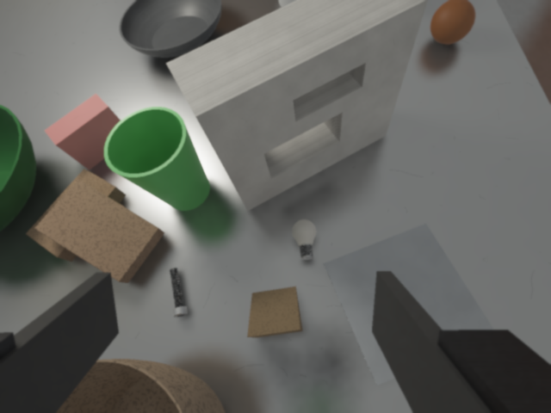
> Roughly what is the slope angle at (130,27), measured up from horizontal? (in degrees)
56
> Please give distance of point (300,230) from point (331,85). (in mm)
125
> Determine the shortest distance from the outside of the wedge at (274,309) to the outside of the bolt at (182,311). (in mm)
59
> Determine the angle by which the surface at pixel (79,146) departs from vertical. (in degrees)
0
